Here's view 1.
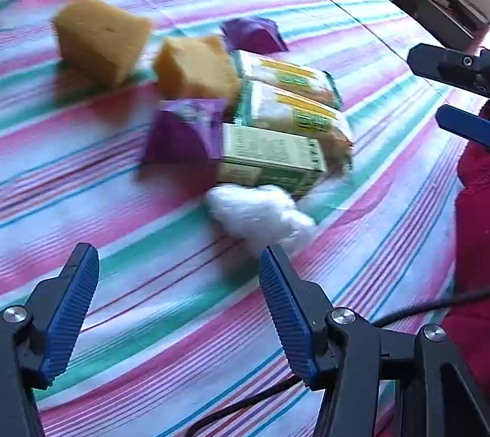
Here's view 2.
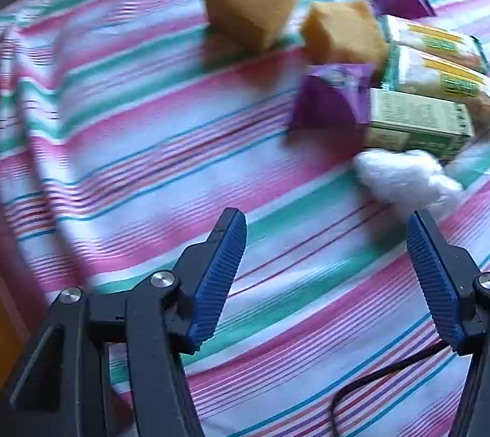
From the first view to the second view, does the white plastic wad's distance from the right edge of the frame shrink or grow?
Shrink.

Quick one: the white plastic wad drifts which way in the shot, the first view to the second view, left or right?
Right.

